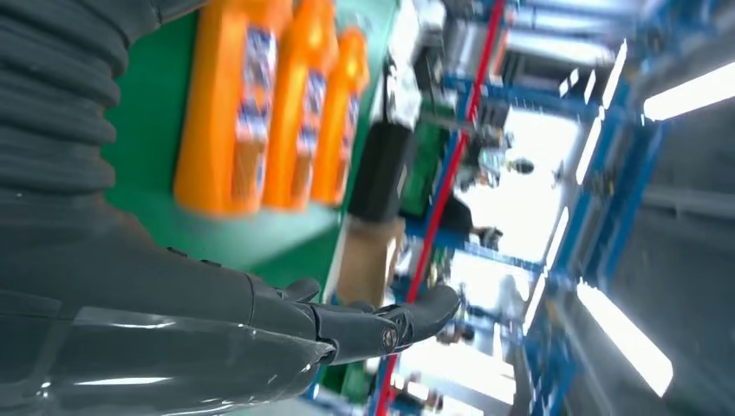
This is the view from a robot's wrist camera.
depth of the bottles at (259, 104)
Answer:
Approximately 38 cm.
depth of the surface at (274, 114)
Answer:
Approximately 45 cm.
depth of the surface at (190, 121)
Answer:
Approximately 36 cm.
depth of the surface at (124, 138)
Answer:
Approximately 33 cm.
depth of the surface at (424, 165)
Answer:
Approximately 293 cm.
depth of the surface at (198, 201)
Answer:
Approximately 37 cm.
